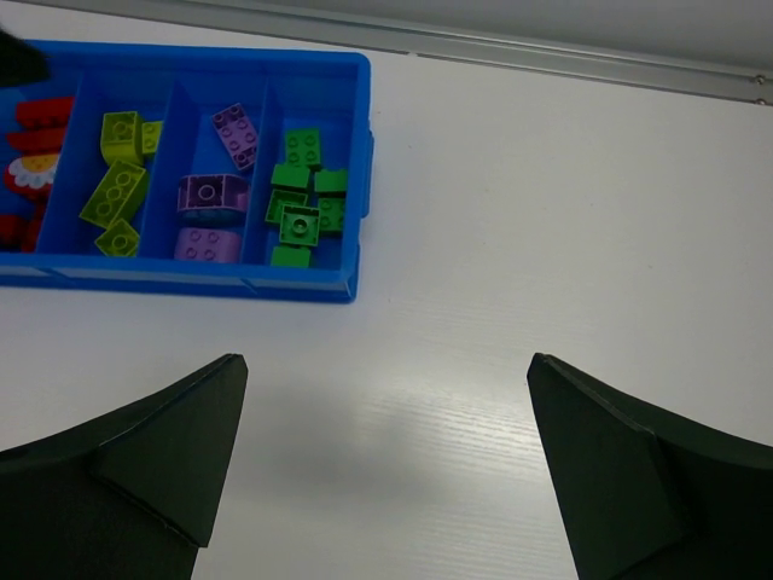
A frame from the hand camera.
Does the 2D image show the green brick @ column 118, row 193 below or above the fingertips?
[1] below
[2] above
[2]
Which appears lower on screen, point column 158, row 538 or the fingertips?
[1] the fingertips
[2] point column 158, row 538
[2]
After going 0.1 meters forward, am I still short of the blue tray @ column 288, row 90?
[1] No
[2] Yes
[2]
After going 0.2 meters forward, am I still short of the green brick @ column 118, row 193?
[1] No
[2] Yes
[2]
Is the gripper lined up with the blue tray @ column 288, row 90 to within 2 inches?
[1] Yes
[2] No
[2]
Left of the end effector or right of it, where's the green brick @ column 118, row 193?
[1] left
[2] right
[1]
